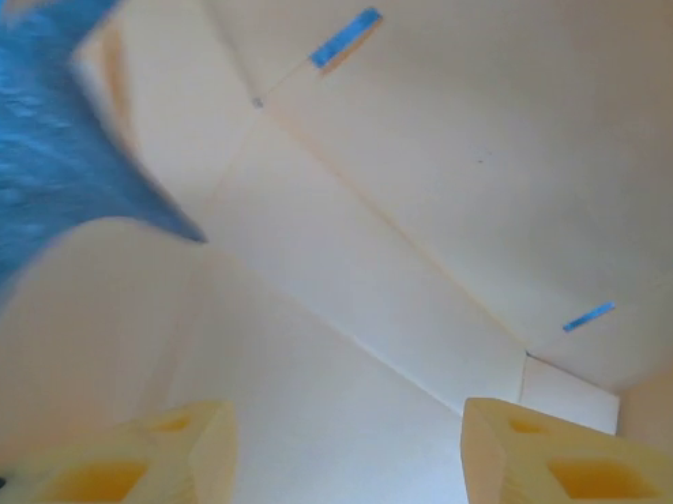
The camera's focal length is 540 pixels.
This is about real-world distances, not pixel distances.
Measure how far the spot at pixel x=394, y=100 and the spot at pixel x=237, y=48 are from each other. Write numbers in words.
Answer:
forty-three millimetres
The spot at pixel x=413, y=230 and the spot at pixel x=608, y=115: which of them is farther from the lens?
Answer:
the spot at pixel x=413, y=230
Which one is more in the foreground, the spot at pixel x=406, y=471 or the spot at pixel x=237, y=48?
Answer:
the spot at pixel x=237, y=48
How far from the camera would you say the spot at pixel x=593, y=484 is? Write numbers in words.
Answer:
seventy-two millimetres
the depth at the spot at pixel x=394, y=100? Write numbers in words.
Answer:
one hundred forty-one millimetres
